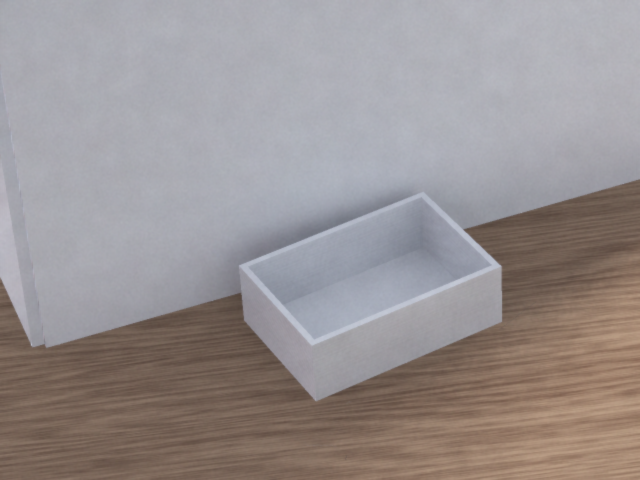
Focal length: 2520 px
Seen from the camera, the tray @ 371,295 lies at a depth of 1.36 meters.
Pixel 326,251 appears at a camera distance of 1.35 meters.
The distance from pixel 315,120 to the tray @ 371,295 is 0.10 meters.
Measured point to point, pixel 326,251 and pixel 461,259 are 0.07 meters apart.
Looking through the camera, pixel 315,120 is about 1.32 meters away.
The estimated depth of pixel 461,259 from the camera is 1.35 meters.
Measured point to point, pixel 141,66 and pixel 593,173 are 0.29 meters apart.
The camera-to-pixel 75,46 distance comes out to 1.24 meters.
